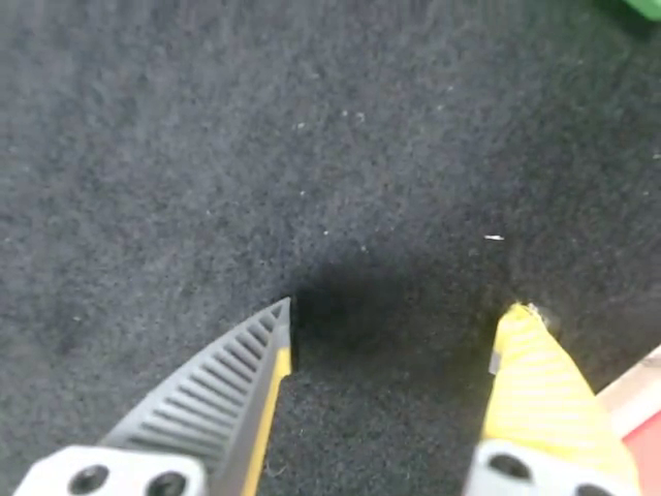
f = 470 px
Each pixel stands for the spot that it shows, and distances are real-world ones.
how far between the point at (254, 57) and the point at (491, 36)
4.9 cm
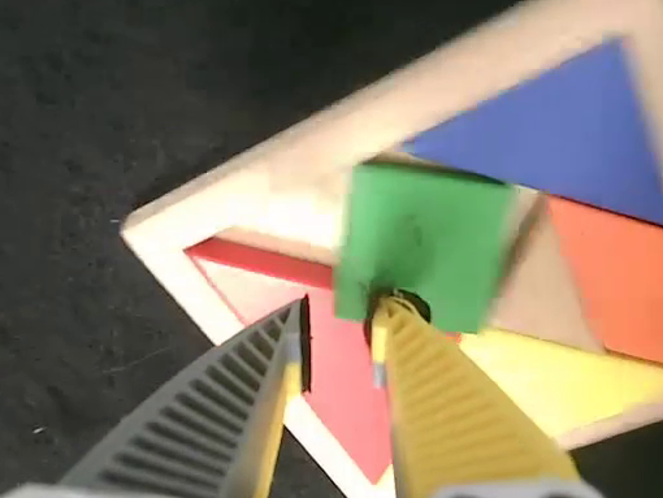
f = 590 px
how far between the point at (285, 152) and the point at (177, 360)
6.7 cm
